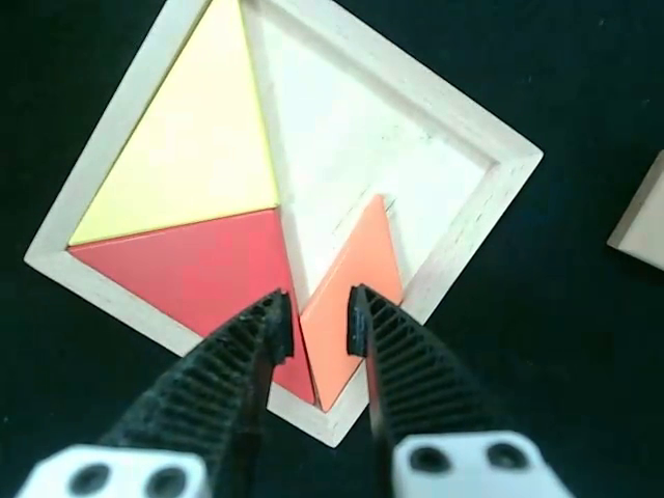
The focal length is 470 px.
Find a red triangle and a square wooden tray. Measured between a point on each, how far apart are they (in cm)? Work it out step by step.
Red triangle: pixel (198, 270), depth ≈ 16.1 cm
Square wooden tray: pixel (425, 109), depth ≈ 15.8 cm
Gap across the image ≈ 9.4 cm
Depth gap = 16.1 - 15.8 = 0.3 cm
Straight-line distance = sqrt(gap across the image^2 + depth gap^2) = sqrt(9.4^2 + 0.3^2) = 9.4 cm
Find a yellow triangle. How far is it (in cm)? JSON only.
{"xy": [198, 145], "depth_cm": 15.5}
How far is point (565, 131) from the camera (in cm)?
16.1
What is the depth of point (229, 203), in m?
0.159
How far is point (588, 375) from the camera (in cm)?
17.5
